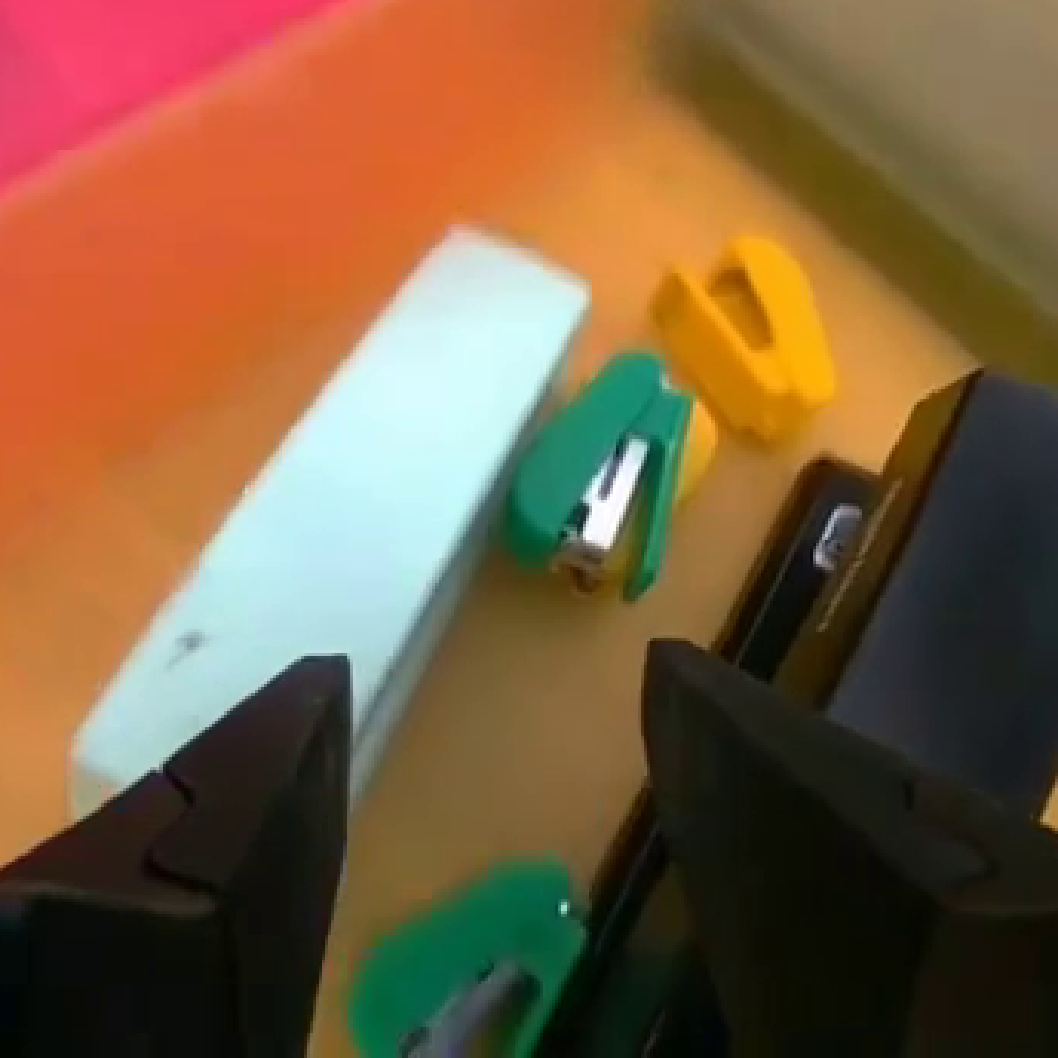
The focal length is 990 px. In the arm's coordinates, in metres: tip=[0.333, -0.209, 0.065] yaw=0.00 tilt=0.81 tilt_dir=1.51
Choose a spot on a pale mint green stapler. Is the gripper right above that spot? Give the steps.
Pale mint green stapler: pixel (338, 538)
Where the gripper would land: (434, 793)
Offset right in the picture ≈ -0.017 m
Offset up in the picture ≈ 0.022 m
Picture right, in the arm's axes = (cos(yaw), sin(yaw)) = (cos(0.00), sin(0.00)) = (1.000, 0.000)
Picture up, in the arm's axes = (-sin(yaw), cos(yaw)) = (0.000, 1.000)
Move = offset right × picture right + offset up × picture up = -0.017 × (1.000, 0.000) + 0.022 × (0.000, 1.000) = (-0.017, 0.022) m
Goal = tip + move = (0.333, -0.209) + (-0.017, 0.022) = (0.316, -0.187) m
Distance to move = √((-0.017)² + 0.022²) = 0.028 m
Lined up (within 0.02 m)? 0.028 ≥ 0.02, so no
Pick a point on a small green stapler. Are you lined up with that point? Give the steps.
Small green stapler: pixel (608, 489)
Where the gripper would land: (434, 793)
Offset right in the picture ≈ 0.027 m
Offset up in the picture ≈ 0.044 m
Picture right, in the arm's axes = (cos(yaw), sin(yaw)) = (cos(0.00), sin(0.00)) = (1.000, 0.000)
Picture up, in the arm's axes = (-sin(yaw), cos(yaw)) = (0.000, 1.000)
Move = offset right × picture right + offset up × picture up = 0.027 × (1.000, 0.000) + 0.044 × (0.000, 1.000) = (0.027, 0.044) m
Goal = tip + move = (0.333, -0.209) + (0.027, 0.044) = (0.360, -0.165) m
Distance to move = √(0.027² + 0.044²) = 0.052 m
Lined up (within 0.02 m)? 0.052 ≥ 0.02, so no
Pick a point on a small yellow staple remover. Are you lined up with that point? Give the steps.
Small yellow staple remover: pixel (749, 323)
Where the gripper would land: (434, 793)
Offset right in the picture ≈ 0.066 m
Offset up in the picture ≈ 0.092 m
Picture right, in the arm's axes = (cos(yaw), sin(yaw)) = (cos(0.00), sin(0.00)) = (1.000, 0.000)
Picture up, in the arm's axes = (-sin(yaw), cos(yaw)) = (0.000, 1.000)
Move = offset right × picture right + offset up × picture up = 0.066 × (1.000, 0.000) + 0.092 × (0.000, 1.000) = (0.066, 0.092) m
Goal = tip + move = (0.333, -0.209) + (0.066, 0.092) = (0.399, -0.117) m
Distance to move = √(0.066² + 0.092²) = 0.113 m
Lined up (within 0.02 m)? 0.113 ≥ 0.02, so no
